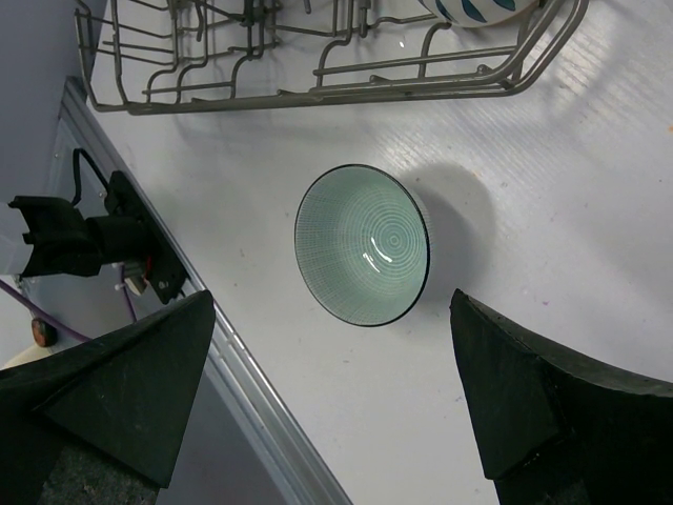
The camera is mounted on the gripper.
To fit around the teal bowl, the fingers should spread 4.0 inches.
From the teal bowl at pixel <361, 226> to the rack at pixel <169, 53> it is 12.8 inches.
